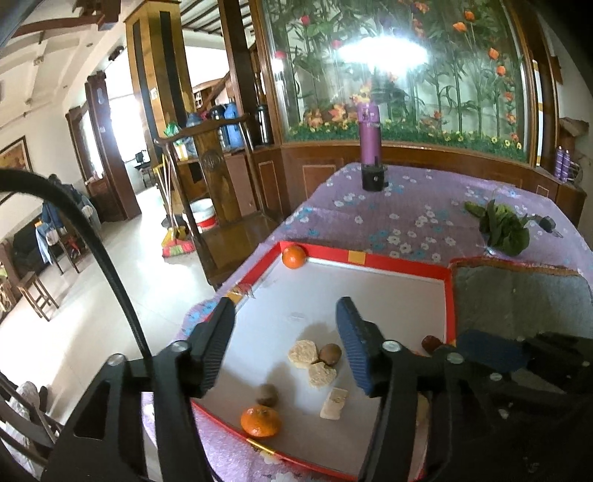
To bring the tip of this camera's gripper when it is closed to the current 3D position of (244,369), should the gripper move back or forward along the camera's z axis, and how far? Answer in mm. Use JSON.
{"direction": "forward", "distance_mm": 72}

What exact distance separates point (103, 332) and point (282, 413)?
1.660 m

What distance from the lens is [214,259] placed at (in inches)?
33.85

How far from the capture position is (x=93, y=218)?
88.89 inches

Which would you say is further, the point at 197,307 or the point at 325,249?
the point at 325,249

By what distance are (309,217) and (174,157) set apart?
75.5cm

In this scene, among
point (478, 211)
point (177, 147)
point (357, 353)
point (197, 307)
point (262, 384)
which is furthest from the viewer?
point (177, 147)

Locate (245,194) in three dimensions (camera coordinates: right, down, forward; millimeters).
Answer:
(-261, -324, 1484)

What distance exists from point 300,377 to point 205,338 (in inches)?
5.83

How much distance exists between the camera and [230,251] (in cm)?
90.1

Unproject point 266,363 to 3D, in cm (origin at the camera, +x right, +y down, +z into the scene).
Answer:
(-1.9, 12.1, 20.7)

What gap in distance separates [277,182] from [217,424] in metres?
1.519

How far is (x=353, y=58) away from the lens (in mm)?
981

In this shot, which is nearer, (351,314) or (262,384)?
(351,314)

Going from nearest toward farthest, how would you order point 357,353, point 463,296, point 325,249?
point 357,353
point 463,296
point 325,249

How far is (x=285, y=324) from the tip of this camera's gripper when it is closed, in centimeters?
13.0

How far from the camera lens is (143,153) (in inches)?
144.52

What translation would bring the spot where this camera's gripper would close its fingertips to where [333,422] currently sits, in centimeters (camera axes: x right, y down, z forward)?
(4.1, 11.6, 1.5)

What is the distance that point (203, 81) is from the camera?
3844 mm

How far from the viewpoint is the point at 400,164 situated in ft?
3.833

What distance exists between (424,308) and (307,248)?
7.28 inches

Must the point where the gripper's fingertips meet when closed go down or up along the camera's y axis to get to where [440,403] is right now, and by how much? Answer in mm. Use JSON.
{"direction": "down", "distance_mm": 18}

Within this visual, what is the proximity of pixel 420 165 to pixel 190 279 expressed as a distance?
1.686 m

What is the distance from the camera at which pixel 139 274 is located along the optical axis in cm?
166.0

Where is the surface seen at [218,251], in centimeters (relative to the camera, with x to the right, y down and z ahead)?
(-27.1, 3.4, 91.3)

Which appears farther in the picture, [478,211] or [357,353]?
[478,211]

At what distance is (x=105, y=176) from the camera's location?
2616mm
